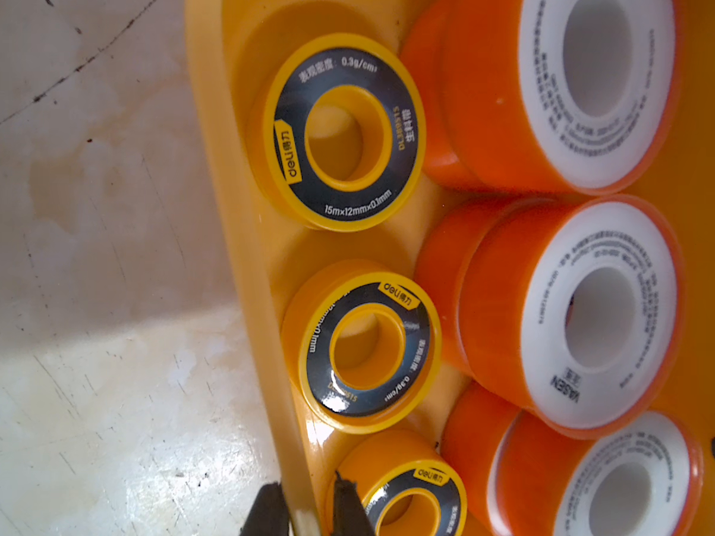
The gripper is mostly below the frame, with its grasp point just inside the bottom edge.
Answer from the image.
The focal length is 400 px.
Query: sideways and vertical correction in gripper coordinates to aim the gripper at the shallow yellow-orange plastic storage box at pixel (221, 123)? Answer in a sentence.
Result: The sideways and vertical offset from the gripper's axis to the shallow yellow-orange plastic storage box at pixel (221, 123) is 1.3 centimetres to the left and 8.0 centimetres up.
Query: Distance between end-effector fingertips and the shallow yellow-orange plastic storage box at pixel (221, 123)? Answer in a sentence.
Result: The distance from the fingertips to the shallow yellow-orange plastic storage box at pixel (221, 123) is 8.2 centimetres.
